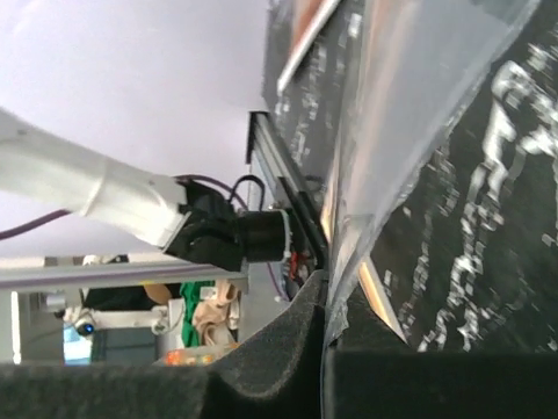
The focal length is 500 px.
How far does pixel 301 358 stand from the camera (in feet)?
0.26

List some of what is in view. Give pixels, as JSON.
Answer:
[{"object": "pane", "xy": [421, 56]}]

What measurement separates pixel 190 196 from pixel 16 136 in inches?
6.47

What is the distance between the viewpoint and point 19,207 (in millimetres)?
864

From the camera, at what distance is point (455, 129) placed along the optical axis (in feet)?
0.90

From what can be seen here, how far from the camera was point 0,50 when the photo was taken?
0.74m

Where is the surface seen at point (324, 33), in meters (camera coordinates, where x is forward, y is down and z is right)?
(0.497, -0.173, 0.046)

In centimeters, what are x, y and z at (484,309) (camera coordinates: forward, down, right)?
(25.0, 5.2, 10.8)

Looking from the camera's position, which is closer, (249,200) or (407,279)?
(407,279)

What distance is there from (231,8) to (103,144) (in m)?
0.29

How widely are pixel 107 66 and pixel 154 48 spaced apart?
7.3 cm

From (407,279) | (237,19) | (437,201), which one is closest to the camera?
(437,201)

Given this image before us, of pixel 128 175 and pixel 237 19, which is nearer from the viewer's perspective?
pixel 128 175

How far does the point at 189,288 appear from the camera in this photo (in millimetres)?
1116

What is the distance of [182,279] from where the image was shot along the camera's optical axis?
36.77 inches

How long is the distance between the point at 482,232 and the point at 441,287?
2.10 inches

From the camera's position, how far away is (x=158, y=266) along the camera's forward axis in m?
0.92

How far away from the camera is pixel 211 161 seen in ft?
2.90
